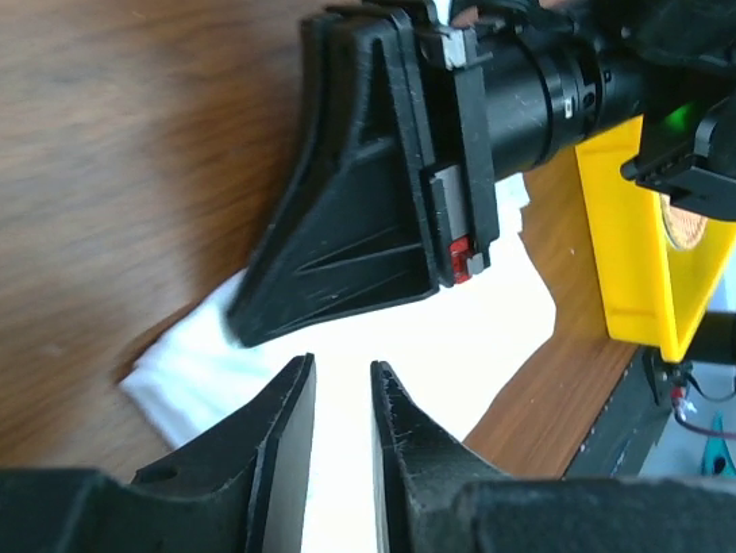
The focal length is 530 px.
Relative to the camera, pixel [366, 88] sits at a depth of 6.3 in.
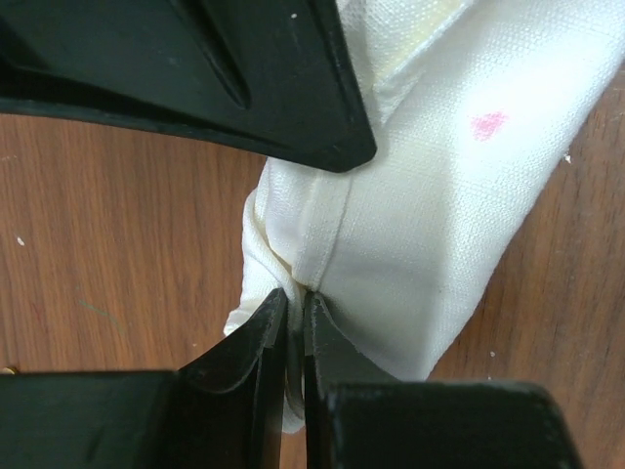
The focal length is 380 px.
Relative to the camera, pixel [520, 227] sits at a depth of 4.7 in.
